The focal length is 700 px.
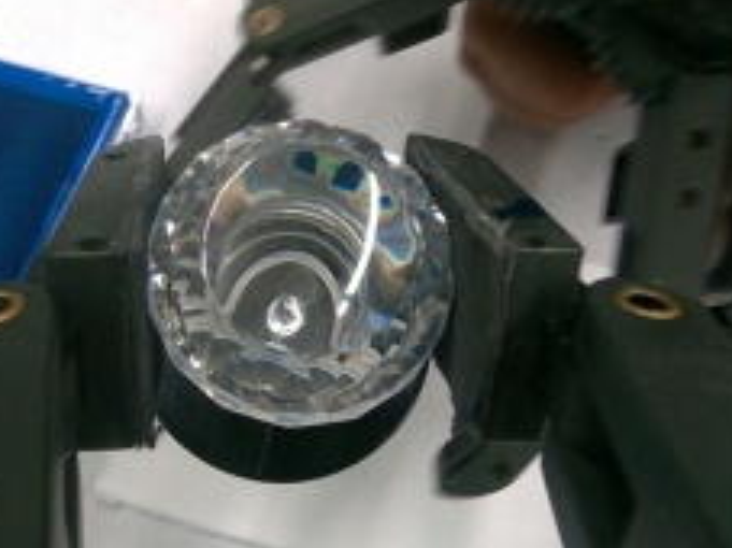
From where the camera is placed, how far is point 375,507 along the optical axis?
19.5 centimetres

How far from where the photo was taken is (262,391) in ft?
0.290

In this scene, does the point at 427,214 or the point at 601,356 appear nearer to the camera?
the point at 601,356

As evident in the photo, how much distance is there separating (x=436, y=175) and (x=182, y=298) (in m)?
0.041

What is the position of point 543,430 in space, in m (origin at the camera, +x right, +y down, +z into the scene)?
(0.021, 0.019, 0.091)

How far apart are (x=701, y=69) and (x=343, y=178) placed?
0.072 meters

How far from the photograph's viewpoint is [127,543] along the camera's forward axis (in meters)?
0.181

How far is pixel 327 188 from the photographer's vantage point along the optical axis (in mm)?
101

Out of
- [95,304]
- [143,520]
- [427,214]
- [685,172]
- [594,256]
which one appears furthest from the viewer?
[594,256]

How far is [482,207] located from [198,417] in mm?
51

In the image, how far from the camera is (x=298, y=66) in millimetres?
139

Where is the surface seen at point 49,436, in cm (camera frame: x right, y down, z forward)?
(-2.7, 1.4, 5.7)

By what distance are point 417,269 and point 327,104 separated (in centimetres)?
15.4

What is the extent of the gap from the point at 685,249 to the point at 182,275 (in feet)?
0.293

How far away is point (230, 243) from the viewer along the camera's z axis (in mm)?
98

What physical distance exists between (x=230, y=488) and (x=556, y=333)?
0.426 feet

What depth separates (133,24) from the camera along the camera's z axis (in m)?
0.241

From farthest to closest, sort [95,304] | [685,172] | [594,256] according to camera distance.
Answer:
1. [594,256]
2. [685,172]
3. [95,304]

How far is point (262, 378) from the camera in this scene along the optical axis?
8.9 centimetres

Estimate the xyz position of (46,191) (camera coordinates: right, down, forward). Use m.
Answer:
(-0.095, -0.024, 0.197)

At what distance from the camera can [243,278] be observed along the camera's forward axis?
97 mm

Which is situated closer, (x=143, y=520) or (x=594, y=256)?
(x=143, y=520)

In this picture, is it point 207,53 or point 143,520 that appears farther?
point 207,53
